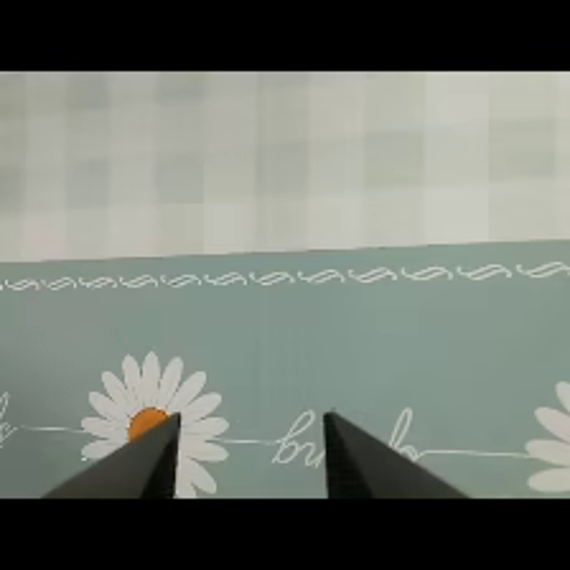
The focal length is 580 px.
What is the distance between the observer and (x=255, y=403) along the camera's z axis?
42.1cm

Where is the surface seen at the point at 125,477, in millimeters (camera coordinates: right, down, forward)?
(-29, 39, 141)

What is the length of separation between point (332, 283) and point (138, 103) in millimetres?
208

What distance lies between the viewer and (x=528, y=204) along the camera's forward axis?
1.221 ft

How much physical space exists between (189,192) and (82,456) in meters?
0.220

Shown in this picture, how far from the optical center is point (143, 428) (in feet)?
1.447

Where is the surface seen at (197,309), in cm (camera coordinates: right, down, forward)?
(-3.8, -0.6, 43.8)

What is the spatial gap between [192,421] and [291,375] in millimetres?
83

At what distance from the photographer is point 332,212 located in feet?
1.346

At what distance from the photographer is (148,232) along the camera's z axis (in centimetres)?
45.0

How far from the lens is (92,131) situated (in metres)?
0.465

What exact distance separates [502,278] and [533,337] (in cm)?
4.1

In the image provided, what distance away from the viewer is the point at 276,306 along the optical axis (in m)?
0.421

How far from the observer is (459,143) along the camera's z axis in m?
0.386

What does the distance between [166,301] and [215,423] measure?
0.325 feet

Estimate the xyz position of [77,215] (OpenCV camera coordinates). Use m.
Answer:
(-0.136, -0.082, 0.467)

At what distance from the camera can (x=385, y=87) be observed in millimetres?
401

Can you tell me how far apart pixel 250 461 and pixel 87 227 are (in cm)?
22.3
